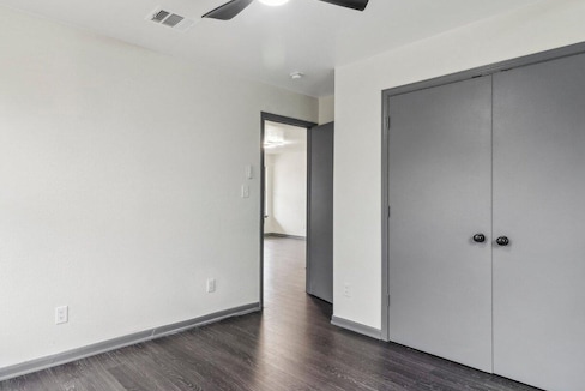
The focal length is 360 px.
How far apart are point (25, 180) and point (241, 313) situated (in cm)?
227

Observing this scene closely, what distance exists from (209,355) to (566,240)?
100 inches

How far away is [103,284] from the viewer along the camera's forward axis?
2.78 metres

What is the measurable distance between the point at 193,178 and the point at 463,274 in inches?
94.0

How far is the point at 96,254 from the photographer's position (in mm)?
2733

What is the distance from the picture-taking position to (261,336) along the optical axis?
3167 millimetres

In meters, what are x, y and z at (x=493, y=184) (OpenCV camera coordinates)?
(1.38, -0.08, 2.56)

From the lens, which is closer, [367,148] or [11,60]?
[11,60]

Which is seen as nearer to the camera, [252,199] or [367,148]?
[367,148]

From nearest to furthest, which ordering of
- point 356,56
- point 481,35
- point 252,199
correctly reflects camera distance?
point 481,35
point 356,56
point 252,199

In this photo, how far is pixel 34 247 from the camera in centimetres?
243

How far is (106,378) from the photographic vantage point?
2.37 meters

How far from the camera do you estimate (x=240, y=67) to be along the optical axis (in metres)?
3.49

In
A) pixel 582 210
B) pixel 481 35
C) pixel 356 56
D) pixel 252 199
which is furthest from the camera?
pixel 252 199

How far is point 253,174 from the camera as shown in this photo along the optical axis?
152 inches

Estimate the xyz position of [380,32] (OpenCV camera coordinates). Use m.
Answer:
(0.66, -1.23, 2.78)

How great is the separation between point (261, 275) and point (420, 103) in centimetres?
233

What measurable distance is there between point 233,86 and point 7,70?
6.14 feet

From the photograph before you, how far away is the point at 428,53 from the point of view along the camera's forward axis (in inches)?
114

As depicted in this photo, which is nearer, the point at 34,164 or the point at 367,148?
the point at 34,164

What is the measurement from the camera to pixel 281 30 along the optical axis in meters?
2.71

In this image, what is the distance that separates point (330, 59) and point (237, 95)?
1015 mm

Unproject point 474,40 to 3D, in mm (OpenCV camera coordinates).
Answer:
(1300, -1116, 2660)
